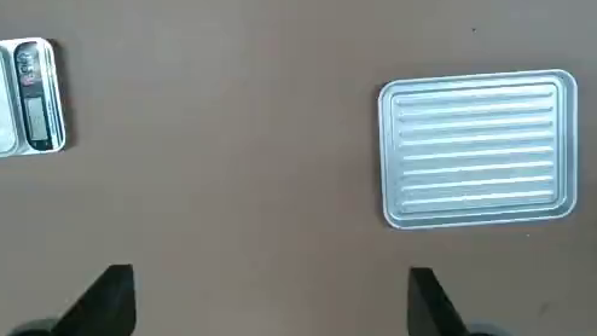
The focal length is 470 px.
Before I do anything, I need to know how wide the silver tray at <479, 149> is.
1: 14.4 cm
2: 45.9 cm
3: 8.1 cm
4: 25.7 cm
4
